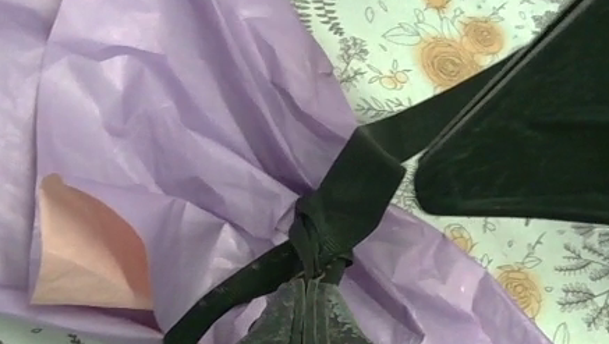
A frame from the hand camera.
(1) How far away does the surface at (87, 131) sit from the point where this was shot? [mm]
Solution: The surface at (87, 131) sits about 226 mm away.
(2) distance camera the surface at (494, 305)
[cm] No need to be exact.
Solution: I'd estimate 24 cm.
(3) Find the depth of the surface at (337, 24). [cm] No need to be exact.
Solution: Depth: 35 cm.
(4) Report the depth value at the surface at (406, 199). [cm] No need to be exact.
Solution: Depth: 30 cm.
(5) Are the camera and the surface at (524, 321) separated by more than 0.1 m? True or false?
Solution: True.
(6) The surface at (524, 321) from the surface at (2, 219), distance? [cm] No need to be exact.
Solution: Somewhere around 20 cm.
